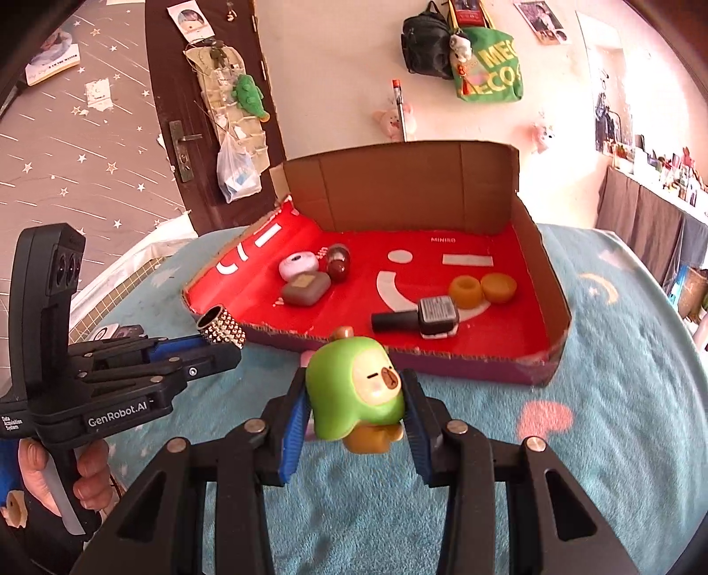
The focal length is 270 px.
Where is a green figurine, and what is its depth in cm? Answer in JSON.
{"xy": [352, 382], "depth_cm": 9.1}
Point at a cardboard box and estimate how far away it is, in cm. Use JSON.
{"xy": [431, 198], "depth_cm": 35.5}
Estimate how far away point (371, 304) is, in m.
0.278
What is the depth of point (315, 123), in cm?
122.7
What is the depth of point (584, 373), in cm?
16.3
